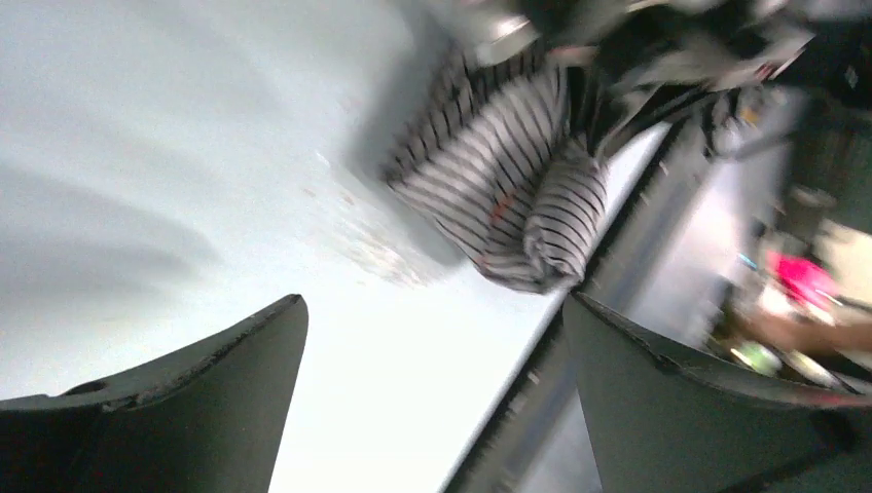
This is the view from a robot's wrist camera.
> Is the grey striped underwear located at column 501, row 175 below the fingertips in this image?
no
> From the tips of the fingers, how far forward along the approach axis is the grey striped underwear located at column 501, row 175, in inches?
3.1 in
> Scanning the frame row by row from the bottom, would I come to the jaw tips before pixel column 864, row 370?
no
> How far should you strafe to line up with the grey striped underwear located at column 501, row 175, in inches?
right: 1.2 in
